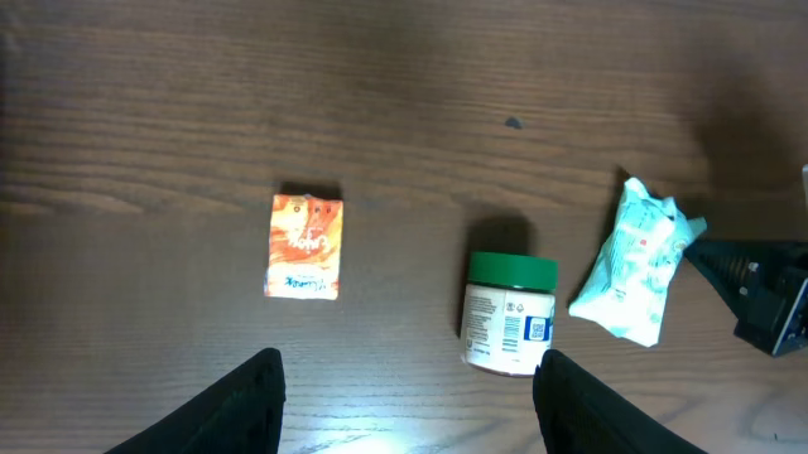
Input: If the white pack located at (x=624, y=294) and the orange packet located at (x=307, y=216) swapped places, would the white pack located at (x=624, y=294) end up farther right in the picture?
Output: no
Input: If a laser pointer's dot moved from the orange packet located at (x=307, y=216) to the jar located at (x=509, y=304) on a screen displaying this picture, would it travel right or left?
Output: right
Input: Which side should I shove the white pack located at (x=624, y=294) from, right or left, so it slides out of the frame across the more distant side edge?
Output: right
